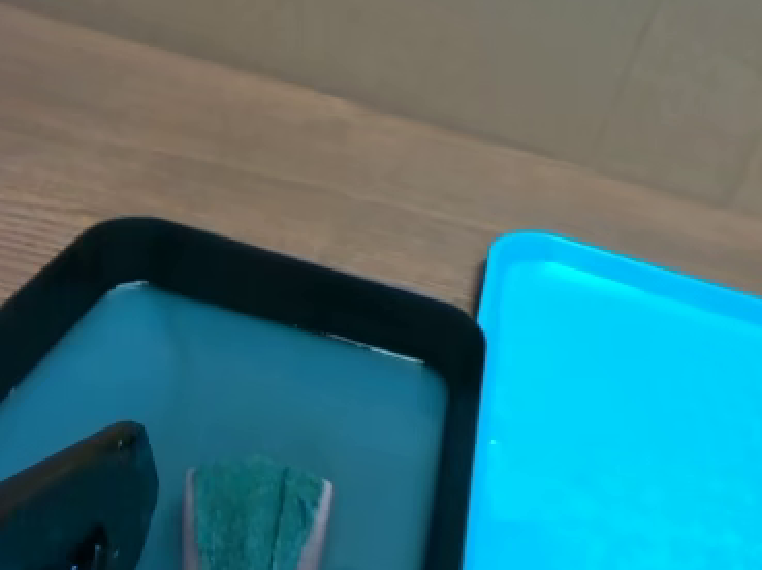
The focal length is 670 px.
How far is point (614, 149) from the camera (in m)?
0.632
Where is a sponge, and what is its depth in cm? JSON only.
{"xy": [257, 500], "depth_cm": 22.9}
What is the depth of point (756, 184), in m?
0.651
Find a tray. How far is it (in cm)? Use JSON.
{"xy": [182, 333], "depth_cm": 30.8}
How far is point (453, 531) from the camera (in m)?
0.251
